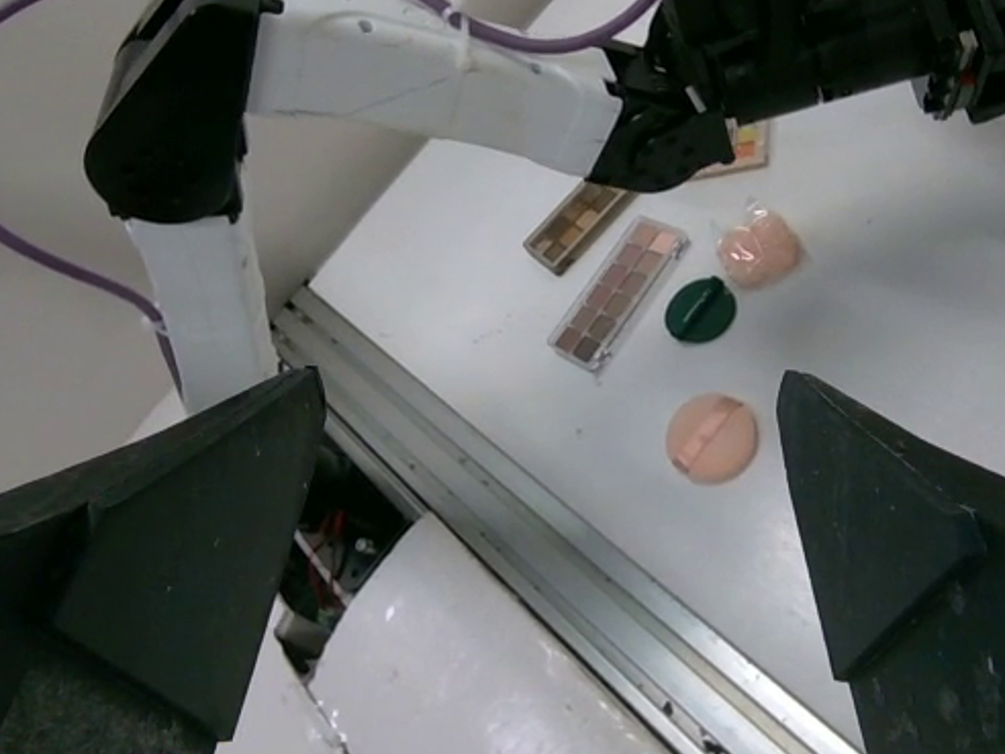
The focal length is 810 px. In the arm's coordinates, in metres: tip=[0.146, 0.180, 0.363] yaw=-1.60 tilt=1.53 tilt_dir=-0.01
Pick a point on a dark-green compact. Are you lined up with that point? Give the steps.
Dark-green compact: at (697, 309)
Where the gripper would land if lowered straight down: (913, 704)
Offset right in the image: about -0.085 m
Offset up in the image: about 0.261 m
Image right, in the arm's axes = (cos(yaw), sin(yaw)) = (cos(-1.60), sin(-1.60)) = (-0.029, -1.000)
Image up, in the arm's axes = (-sin(yaw), cos(yaw)) = (1.000, -0.029)
Move = offset right * image right + offset up * image up = -0.085 * (-0.029, -1.000) + 0.261 * (1.000, -0.029) = (0.263, 0.077) m
New position = tip + move = (0.146, 0.180) + (0.263, 0.077) = (0.409, 0.257) m
Length of the move = sqrt(0.263^2 + 0.077^2) = 0.274 m
Lined up (within 0.02 m)? 0.274 >= 0.02, so no
